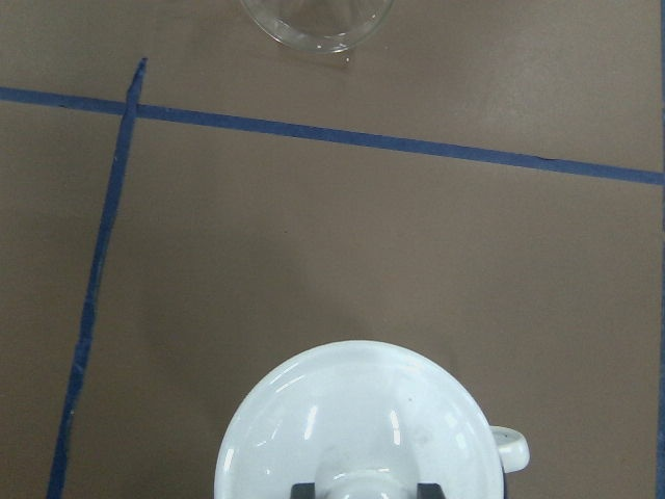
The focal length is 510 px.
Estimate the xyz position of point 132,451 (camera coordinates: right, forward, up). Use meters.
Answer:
(-0.143, 0.294, -0.118)

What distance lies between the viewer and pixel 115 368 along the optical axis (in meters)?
0.30

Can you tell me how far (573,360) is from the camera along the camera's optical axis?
32.2 centimetres

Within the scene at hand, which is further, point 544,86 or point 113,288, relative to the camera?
point 544,86

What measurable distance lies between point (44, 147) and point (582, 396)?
0.37m

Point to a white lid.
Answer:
[353, 417]

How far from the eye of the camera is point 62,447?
0.29 metres

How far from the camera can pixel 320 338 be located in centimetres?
30.8

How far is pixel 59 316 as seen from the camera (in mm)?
300

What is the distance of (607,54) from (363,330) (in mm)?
248

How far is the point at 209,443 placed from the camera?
0.30 metres

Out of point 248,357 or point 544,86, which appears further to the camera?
point 544,86

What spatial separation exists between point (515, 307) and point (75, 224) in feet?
0.91

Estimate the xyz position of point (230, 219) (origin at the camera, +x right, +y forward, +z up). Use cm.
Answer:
(-9.0, 31.2, 1.8)

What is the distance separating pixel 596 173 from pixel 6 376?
15.19 inches

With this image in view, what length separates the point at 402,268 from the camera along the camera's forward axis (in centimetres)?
31.7

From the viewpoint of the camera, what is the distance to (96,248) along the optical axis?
30.6cm
